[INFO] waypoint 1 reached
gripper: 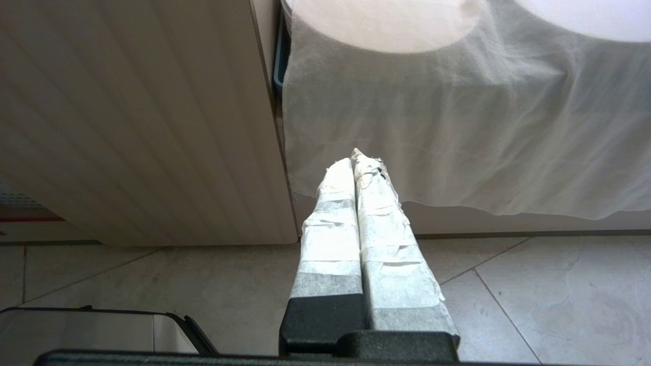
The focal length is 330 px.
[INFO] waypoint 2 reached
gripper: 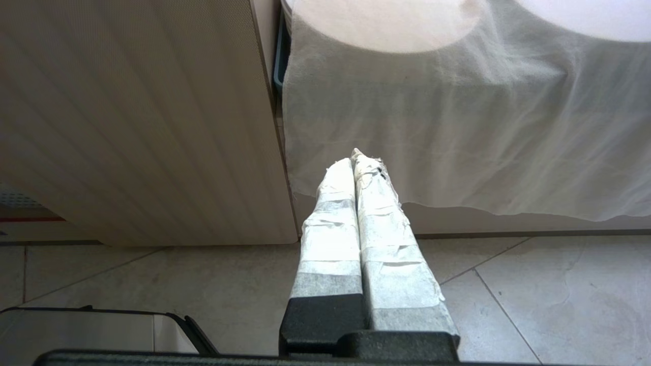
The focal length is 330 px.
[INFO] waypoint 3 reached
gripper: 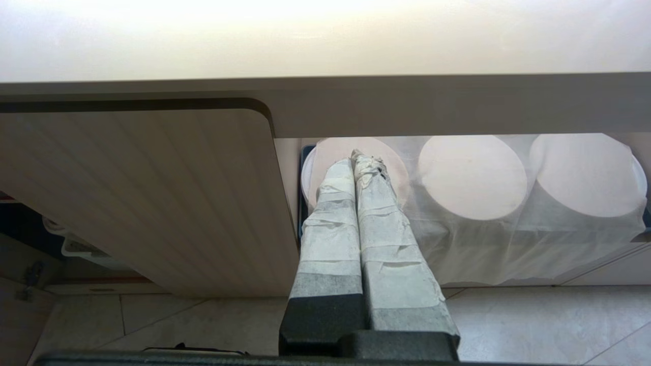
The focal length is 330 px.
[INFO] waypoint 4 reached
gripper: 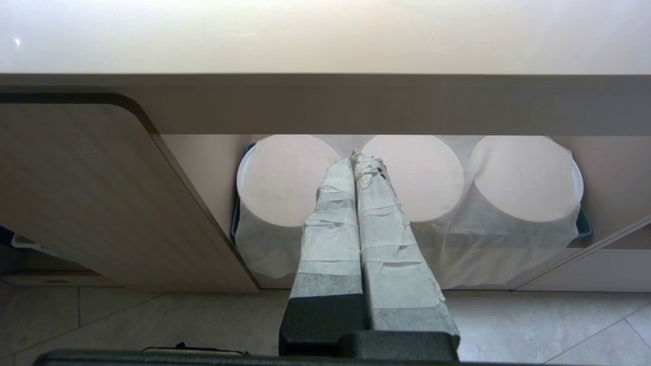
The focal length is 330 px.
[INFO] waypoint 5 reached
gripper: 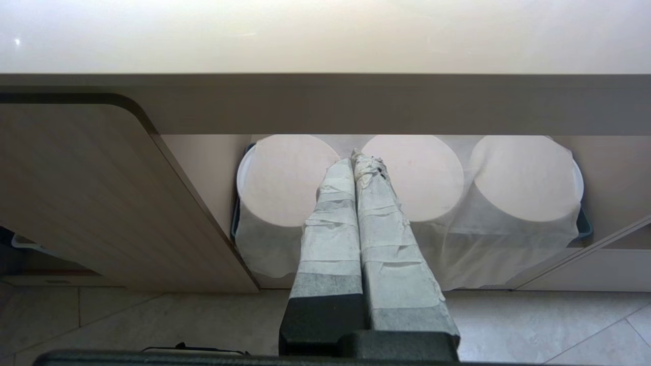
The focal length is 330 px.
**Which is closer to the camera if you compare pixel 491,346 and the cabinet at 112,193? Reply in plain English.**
Of pixel 491,346 and the cabinet at 112,193, nearest the camera position is the cabinet at 112,193.

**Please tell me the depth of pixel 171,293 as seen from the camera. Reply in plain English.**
The z-distance from the camera to pixel 171,293 is 1072 millimetres.

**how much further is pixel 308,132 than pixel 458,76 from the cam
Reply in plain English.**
The depth of pixel 308,132 exceeds that of pixel 458,76 by 90 millimetres.

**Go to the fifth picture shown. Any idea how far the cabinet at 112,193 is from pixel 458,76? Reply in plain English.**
The distance from the cabinet at 112,193 to pixel 458,76 is 509 millimetres.

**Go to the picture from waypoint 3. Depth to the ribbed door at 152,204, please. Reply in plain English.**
Judging by eye, the ribbed door at 152,204 is 502 millimetres from the camera.

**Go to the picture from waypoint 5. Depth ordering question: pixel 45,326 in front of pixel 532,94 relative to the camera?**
No

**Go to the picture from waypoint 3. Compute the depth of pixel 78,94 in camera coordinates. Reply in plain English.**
The estimated depth of pixel 78,94 from the camera is 319 millimetres.

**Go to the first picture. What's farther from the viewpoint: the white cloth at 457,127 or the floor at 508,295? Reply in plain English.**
Between the white cloth at 457,127 and the floor at 508,295, the greater distance from the camera belongs to the floor.

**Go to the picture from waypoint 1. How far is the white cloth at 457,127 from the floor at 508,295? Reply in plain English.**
The 3D distance between the white cloth at 457,127 and the floor at 508,295 comes to 450 millimetres.

